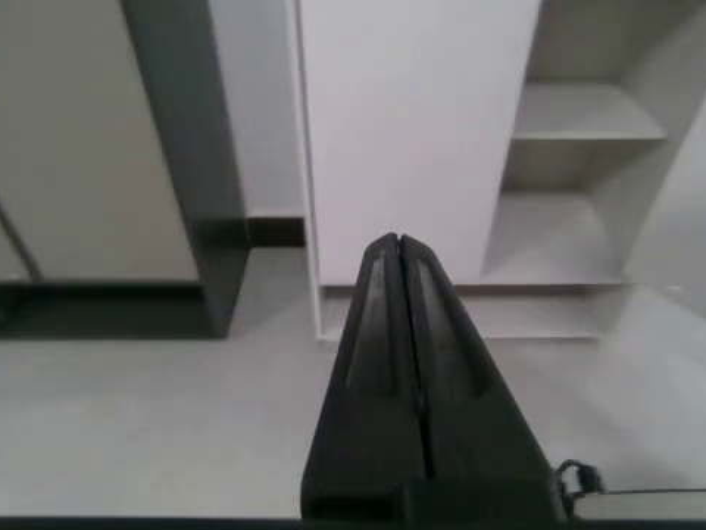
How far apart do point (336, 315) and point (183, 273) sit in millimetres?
289

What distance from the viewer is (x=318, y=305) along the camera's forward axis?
2.695 feet

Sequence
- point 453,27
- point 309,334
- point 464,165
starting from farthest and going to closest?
point 309,334 > point 464,165 > point 453,27

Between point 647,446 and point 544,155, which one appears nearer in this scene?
point 647,446

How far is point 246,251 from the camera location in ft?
3.395

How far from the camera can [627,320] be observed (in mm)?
832

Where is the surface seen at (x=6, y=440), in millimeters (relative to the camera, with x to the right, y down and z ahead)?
(-543, 275, 747)

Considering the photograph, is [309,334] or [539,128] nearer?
[539,128]

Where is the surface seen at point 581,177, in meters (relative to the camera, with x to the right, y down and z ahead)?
(0.450, -0.172, 0.947)

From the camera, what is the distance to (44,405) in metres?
0.790

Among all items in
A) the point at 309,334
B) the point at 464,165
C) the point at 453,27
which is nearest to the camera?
the point at 453,27

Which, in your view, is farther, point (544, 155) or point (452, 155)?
point (544, 155)

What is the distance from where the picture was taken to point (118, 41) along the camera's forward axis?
0.547m

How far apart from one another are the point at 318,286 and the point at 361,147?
0.843ft

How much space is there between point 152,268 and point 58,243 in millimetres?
139

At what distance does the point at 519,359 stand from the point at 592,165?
396 mm

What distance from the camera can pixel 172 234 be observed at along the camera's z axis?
0.720 metres

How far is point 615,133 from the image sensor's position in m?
0.670

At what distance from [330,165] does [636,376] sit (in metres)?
0.646

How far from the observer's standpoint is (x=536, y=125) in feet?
2.209

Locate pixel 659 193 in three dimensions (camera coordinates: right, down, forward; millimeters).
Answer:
(442, -103, 688)

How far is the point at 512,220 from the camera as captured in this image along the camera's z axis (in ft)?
2.897

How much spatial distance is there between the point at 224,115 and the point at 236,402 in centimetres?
50.8
